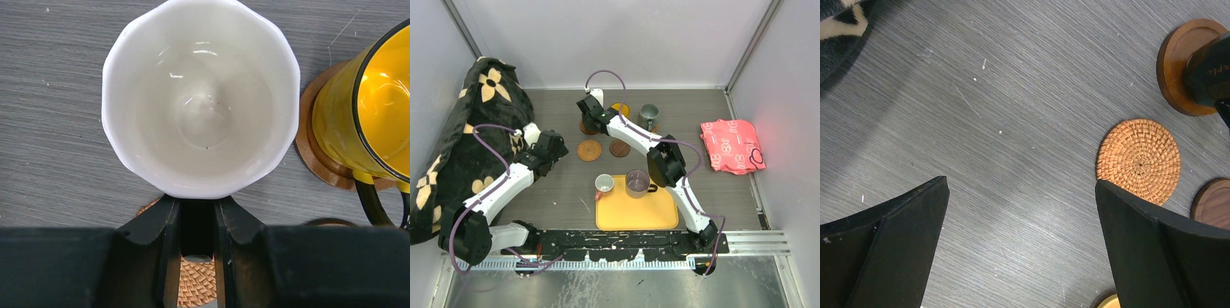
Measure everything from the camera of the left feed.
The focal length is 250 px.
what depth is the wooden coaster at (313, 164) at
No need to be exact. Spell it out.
twenty-one centimetres
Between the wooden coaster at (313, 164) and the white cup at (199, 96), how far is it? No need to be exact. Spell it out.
thirteen centimetres
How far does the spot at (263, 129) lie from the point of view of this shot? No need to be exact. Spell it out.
eleven centimetres
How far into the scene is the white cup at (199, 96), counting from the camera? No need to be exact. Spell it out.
thirteen centimetres
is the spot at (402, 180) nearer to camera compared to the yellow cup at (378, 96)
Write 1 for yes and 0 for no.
1
